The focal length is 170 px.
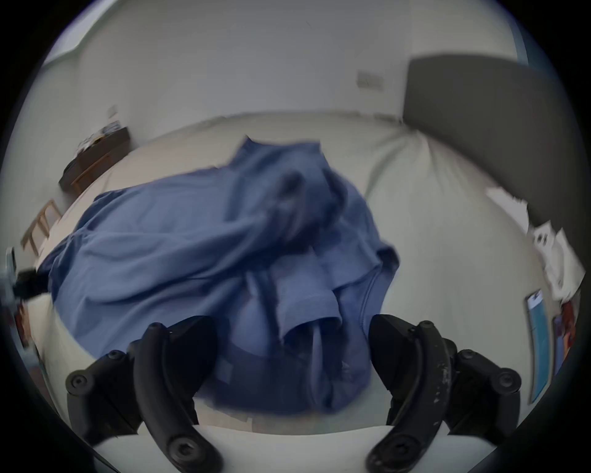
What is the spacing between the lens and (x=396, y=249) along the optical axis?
0.522 feet

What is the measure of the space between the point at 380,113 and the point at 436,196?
67.6cm

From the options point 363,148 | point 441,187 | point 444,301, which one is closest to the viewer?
point 444,301

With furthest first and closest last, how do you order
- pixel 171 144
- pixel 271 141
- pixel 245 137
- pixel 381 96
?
pixel 381 96, pixel 171 144, pixel 245 137, pixel 271 141

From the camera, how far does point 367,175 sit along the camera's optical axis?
21.6 cm

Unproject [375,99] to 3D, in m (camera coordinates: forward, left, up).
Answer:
(0.821, -0.513, 0.892)

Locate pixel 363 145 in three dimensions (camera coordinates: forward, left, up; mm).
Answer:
(296, -133, 179)

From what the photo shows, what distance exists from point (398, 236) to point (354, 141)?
258 millimetres

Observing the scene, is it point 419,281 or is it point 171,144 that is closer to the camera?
point 419,281

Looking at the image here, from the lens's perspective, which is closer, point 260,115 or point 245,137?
point 245,137

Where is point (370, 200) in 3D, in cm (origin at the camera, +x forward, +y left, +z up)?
(18.6, -8.5, 4.1)

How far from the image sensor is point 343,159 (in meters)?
0.250

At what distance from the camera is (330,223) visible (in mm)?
215

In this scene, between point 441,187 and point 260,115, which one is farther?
point 260,115

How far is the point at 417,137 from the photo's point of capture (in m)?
0.373

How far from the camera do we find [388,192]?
19.1 centimetres

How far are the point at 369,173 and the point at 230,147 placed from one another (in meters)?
0.286

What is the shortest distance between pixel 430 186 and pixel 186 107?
1.444 metres

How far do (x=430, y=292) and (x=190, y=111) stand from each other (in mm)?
1485

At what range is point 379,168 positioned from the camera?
23.2 cm

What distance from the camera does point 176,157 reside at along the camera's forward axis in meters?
0.345

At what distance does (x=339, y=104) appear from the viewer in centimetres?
78.5

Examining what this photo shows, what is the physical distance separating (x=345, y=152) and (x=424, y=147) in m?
0.249
